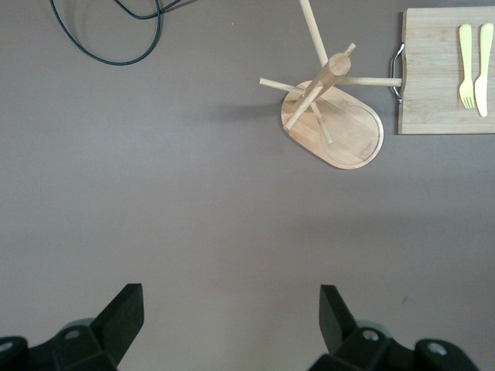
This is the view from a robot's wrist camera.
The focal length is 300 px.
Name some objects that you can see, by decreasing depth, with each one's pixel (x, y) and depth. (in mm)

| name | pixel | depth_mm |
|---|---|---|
| wooden mug rack | [339, 128] | 609 |
| wooden cutting board | [433, 73] | 585 |
| yellow fork | [466, 90] | 583 |

